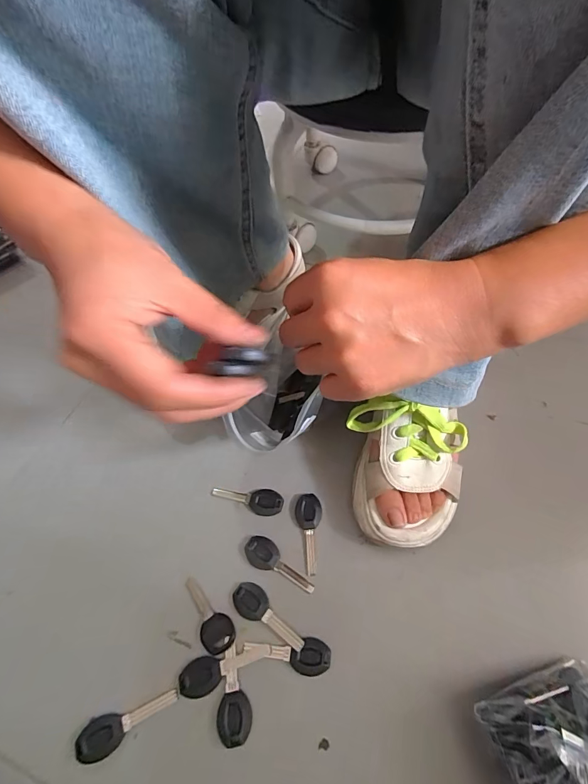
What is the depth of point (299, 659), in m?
0.314
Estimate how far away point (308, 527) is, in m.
0.363
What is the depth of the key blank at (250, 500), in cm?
38.6
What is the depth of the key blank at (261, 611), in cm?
33.2
